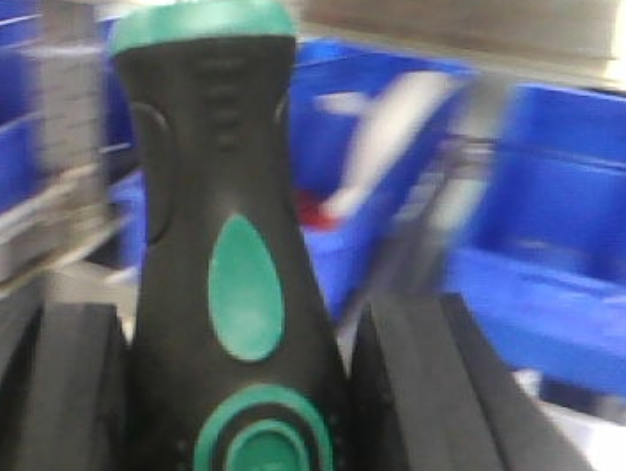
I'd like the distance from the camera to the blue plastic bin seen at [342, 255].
Approximately 1116 millimetres.

